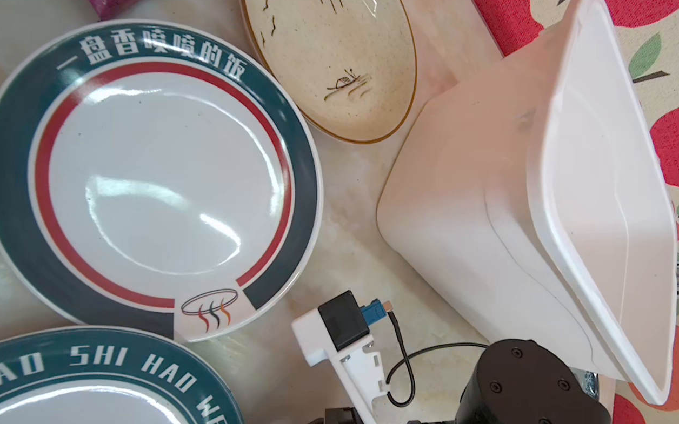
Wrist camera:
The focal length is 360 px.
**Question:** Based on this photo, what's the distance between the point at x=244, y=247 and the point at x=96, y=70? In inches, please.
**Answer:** 5.0

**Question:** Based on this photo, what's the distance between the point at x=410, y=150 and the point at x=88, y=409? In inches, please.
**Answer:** 12.0

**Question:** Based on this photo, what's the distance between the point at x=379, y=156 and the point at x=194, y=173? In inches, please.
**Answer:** 6.9

